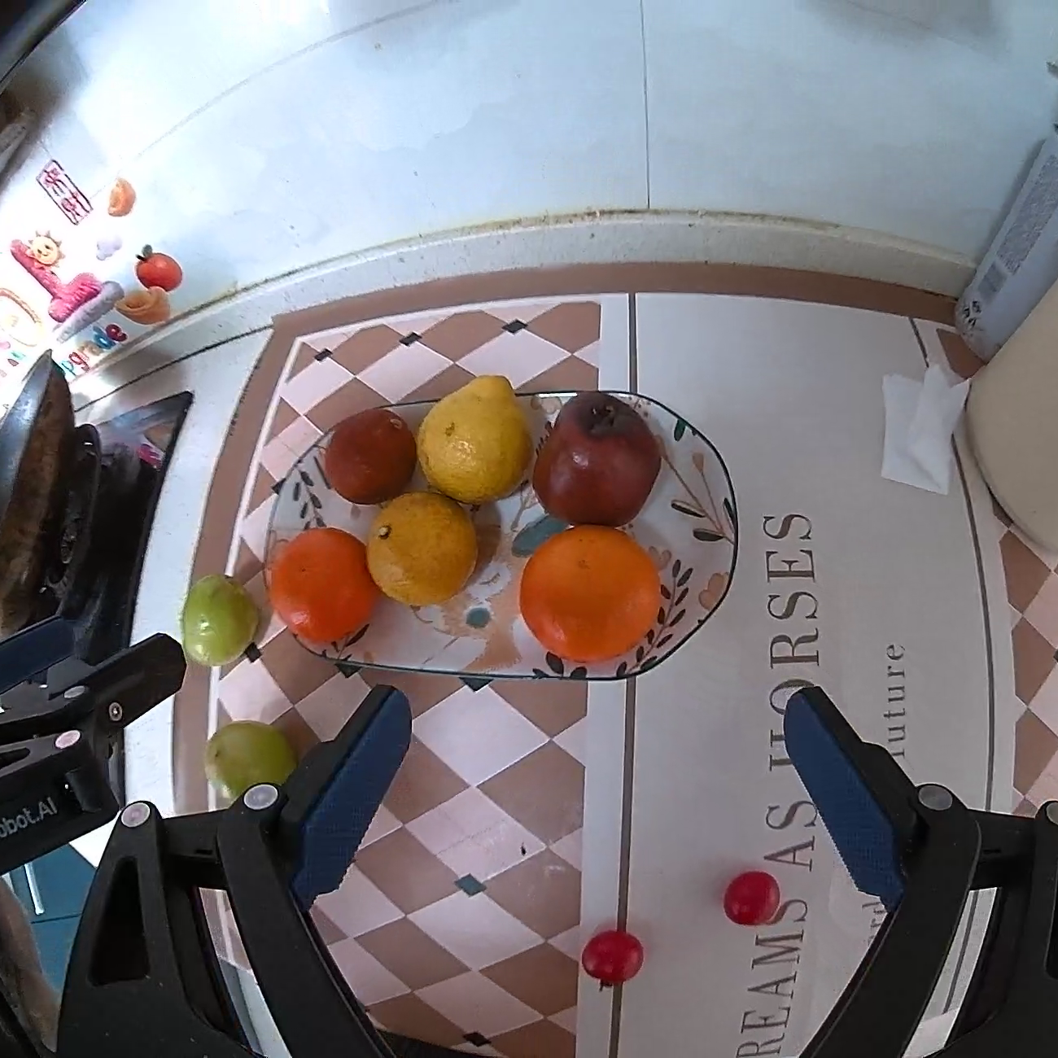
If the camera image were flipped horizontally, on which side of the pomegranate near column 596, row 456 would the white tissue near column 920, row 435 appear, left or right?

Left

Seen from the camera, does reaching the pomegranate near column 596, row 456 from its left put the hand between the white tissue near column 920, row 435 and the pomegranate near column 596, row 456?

No

